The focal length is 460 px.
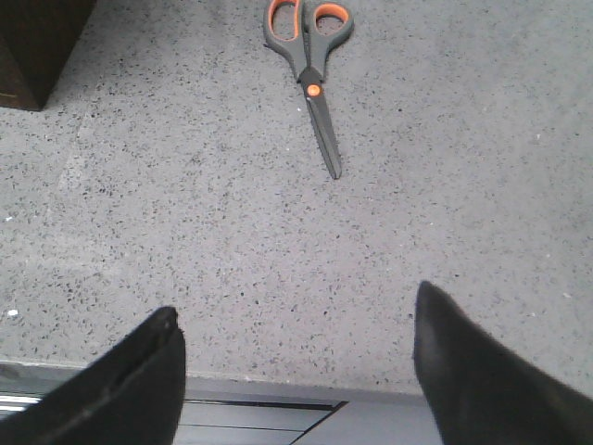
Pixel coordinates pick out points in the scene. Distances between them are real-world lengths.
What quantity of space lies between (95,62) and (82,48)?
19 mm

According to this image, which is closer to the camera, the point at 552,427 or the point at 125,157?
the point at 552,427

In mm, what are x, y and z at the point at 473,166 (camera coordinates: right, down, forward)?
(136, -34, 347)

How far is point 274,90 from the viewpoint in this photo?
14.37 inches

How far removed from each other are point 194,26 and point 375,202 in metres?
0.22

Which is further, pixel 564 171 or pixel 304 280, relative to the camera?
pixel 564 171

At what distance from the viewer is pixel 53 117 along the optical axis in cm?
32.5

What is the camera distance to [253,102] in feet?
1.17

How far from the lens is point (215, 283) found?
276 mm

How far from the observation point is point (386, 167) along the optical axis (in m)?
0.34

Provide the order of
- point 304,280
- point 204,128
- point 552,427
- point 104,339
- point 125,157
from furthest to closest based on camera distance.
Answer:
point 204,128, point 125,157, point 304,280, point 104,339, point 552,427

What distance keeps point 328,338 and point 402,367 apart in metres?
0.04

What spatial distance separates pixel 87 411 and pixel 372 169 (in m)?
0.29

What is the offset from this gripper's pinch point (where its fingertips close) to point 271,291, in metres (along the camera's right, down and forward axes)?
(-0.016, 0.017, 0.161)

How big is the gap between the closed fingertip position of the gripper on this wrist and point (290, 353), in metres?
0.15

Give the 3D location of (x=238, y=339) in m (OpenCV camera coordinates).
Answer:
(-0.031, 0.073, 0.261)

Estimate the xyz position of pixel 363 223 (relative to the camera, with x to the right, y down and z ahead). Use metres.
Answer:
(0.048, 0.008, 0.309)

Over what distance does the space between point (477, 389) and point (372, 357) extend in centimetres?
18.9

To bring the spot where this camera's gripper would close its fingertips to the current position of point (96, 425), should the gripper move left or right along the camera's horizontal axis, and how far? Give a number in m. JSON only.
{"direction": "left", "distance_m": 0.033}

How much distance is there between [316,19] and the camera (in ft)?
1.36

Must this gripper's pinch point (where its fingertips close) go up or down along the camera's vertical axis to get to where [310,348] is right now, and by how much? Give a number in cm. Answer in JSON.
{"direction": "down", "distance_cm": 4.6}

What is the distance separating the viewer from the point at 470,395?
0.282 ft

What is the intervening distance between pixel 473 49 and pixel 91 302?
37.7 centimetres

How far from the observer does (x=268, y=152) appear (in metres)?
0.33

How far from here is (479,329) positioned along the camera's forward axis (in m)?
0.10

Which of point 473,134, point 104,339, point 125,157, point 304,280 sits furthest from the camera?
point 473,134

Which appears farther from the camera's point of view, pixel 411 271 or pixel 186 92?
pixel 186 92
